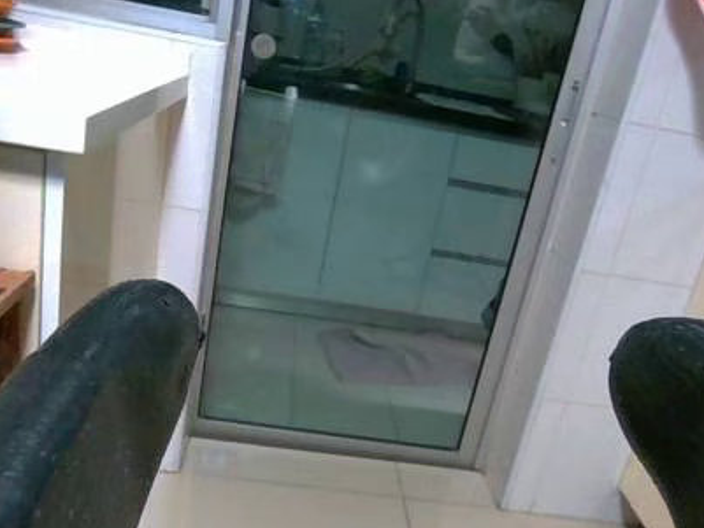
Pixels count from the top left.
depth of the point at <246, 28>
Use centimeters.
It's about 119.4 cm away.
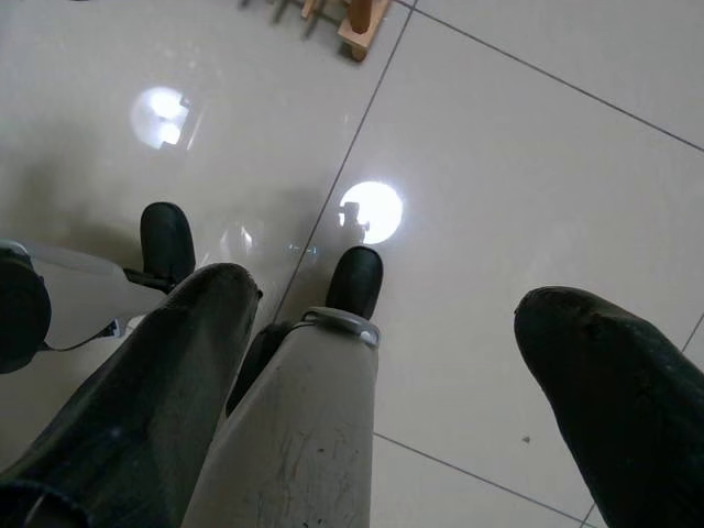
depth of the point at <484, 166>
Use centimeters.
It's about 65.2 cm away.
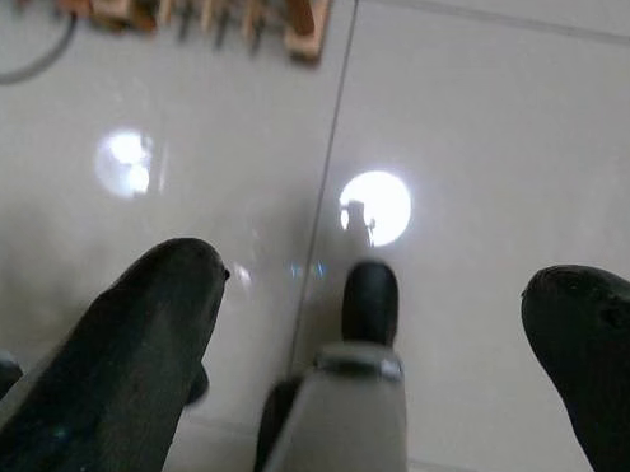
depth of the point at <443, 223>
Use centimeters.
It's about 67.0 cm away.
